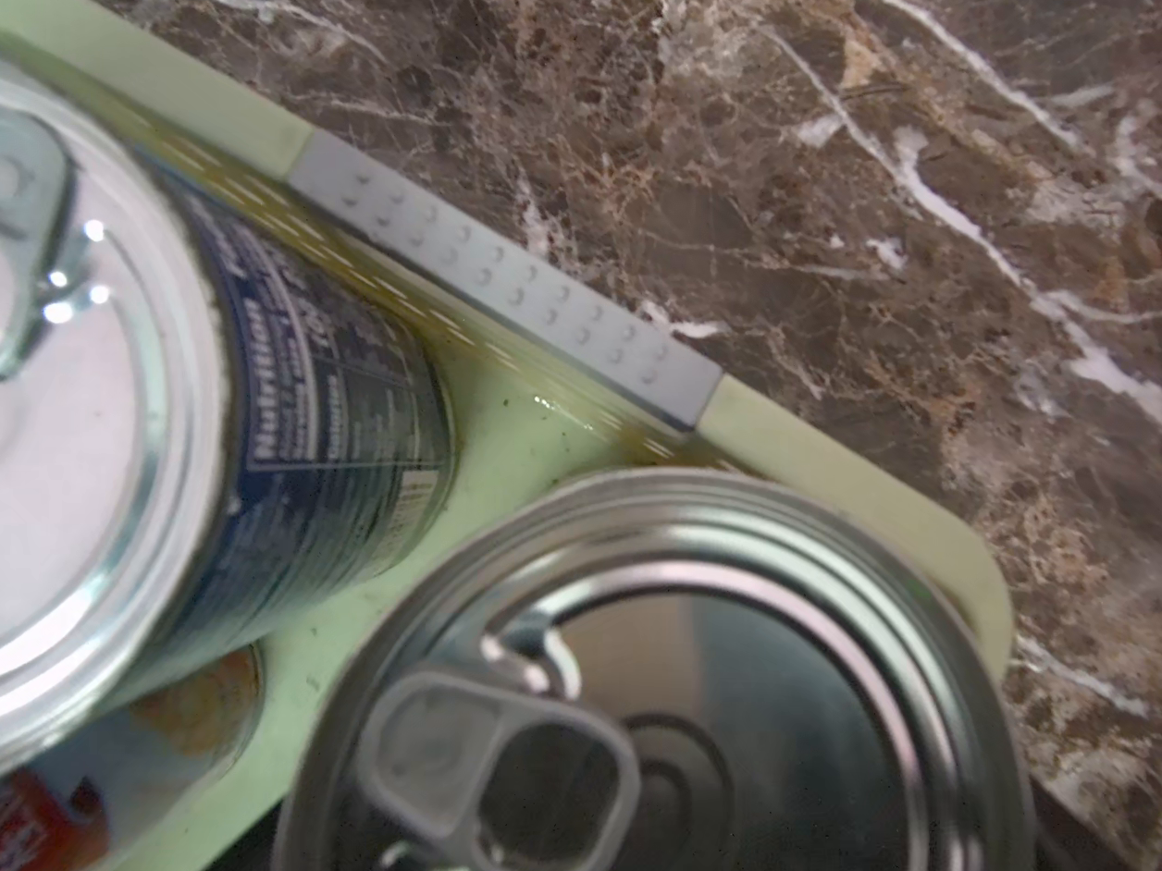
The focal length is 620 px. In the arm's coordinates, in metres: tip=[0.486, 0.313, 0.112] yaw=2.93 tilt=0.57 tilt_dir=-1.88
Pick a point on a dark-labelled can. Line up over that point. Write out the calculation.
Dark-labelled can: pixel (110, 437)
Where the gripper would land: (640, 645)
Gap right in the image ≈ -0.064 m
Gap up in the image ≈ 0.047 m
Image right, in the arm's axes = (cos(yaw), sin(yaw)) = (cos(2.93), sin(2.93)) = (-0.978, 0.210)
Image up, in the arm's axes = (-sin(yaw), cos(yaw)) = (-0.210, -0.978)
Move = gap right × image right + gap up × image up = -0.064 × (-0.978, 0.210) + 0.047 × (-0.210, -0.978) = (0.053, -0.059) m
Goal = tip + move = (0.486, 0.313) + (0.053, -0.059) = (0.539, 0.254) m
Length of the move = √(0.053² + (-0.059)²) = 0.079 m
Lined up before moving (within 0.02 m)? 0.079 ≥ 0.02, so no
